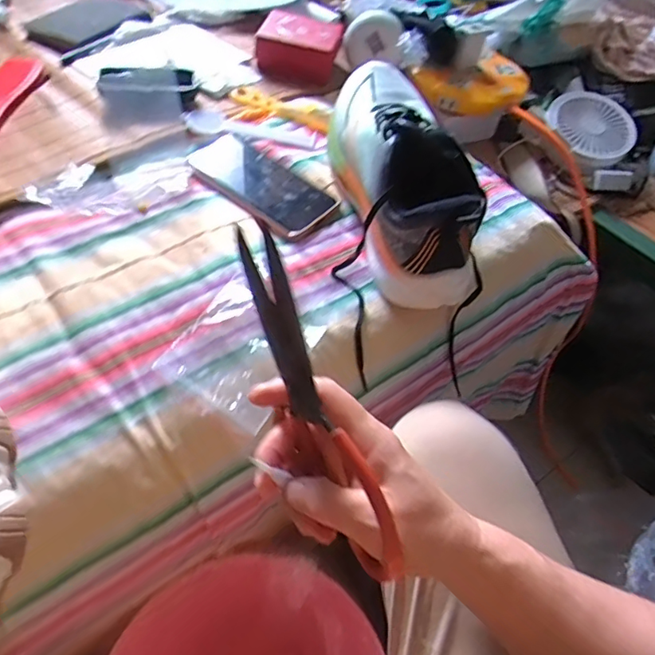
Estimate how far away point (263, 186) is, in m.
0.570
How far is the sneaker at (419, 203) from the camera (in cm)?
52.5
